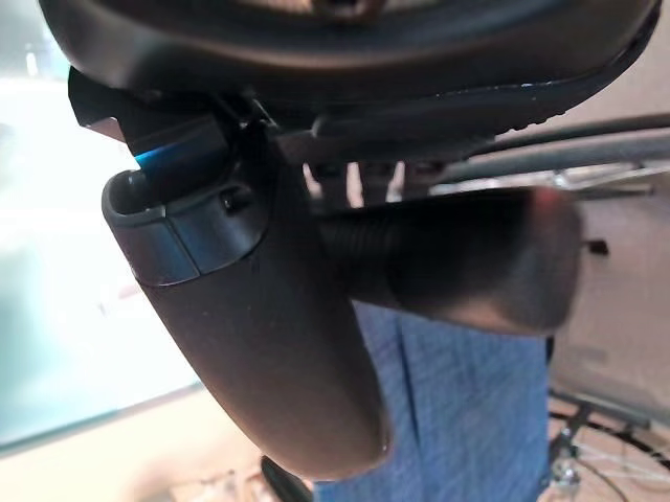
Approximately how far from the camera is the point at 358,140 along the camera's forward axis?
0.072m

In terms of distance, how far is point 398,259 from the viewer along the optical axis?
0.092 metres

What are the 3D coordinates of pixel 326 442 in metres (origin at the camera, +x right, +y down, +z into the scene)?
(-0.003, 0.057, 0.099)

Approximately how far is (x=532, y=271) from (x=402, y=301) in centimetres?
3.4

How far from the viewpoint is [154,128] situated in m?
0.061

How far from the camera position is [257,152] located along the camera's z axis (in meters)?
0.067

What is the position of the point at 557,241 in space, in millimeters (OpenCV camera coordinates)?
(51, -5, 73)

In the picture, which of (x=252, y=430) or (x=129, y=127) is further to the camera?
(x=252, y=430)

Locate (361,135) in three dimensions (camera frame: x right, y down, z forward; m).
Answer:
(0.006, -0.027, 0.068)

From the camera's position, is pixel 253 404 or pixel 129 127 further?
pixel 253 404

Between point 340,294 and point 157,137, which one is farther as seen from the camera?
point 340,294

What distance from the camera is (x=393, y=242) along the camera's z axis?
0.310ft

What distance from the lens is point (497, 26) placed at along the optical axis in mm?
45

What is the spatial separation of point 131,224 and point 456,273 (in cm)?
7.8

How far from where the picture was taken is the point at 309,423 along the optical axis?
0.094 m

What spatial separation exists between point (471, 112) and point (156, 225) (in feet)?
0.220

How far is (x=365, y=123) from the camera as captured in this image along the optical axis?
2.48 inches

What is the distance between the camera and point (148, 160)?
0.206 feet

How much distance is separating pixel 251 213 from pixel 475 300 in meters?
0.060

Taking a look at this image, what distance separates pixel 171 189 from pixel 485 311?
0.080 metres
